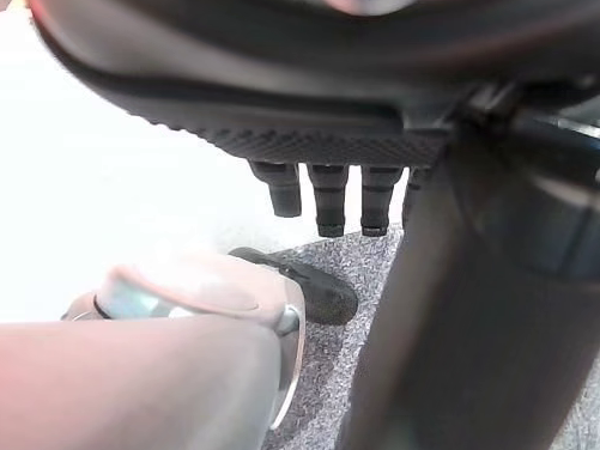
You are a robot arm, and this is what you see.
1. what is distance of the spot at (249, 403) to the camera
(in centimeters)
16.3
2. How much distance separates the camera from the spot at (430, 332) (centimeters)?
6.6
3. Find the distance between the spot at (2, 274) and the camera. (in centimeters)
55.8
4. The spot at (447, 149) or the spot at (152, 429), which one's closer?
spot at (447, 149)
5. Report the depth value at the spot at (362, 364). (in centimeters)
9.2
6. distance the spot at (447, 149) and the spot at (362, 364)
(in centimeters)
5.9
7. How far does the camera sit from the spot at (391, 354) (centimeters)?
7.6
